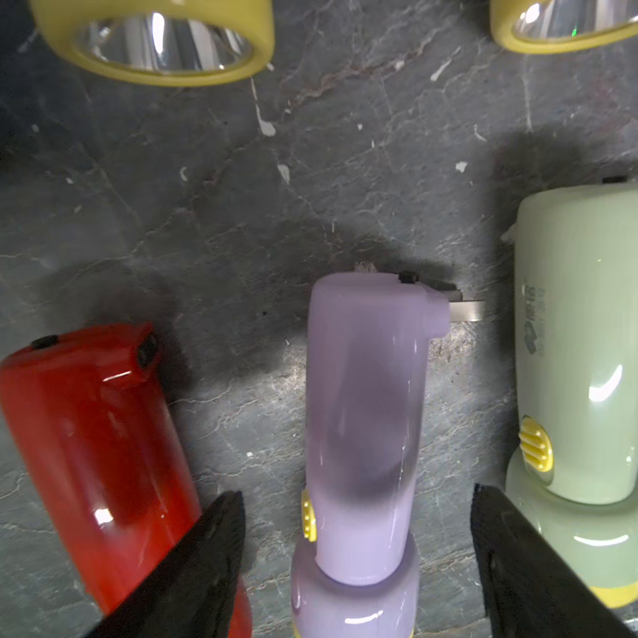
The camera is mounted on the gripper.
(1) I need the approach-axis distance from the fingertips to the purple flashlight at (364, 419).
Solution: Moving straight along its axis, the tool tip reaches the level of the purple flashlight at (364, 419) after 0.013 metres.
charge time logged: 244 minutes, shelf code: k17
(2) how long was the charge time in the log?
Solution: 244 minutes
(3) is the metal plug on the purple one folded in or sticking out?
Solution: it's sticking out from the side.
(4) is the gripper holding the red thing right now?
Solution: no, the gripper's fingers are open and not gripping it.
(5) Need to align with the purple flashlight at (364, 419): what's my horizontal and vertical correction?
Solution: Pointing the fingers straight at the purple flashlight at (364, 419) calls for a shift of 0.001 metres right and 0.018 metres up.
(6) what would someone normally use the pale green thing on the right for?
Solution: it's a flashlight, so it's for lighting things up in the dark.
(7) State the gripper-frame displacement from the fingertips to the metal plug prong at (461, 307).
Solution: For the tool tip to get to the metal plug prong at (461, 307), move it 0.036 metres right, 0.031 metres up and 0.051 metres forward.
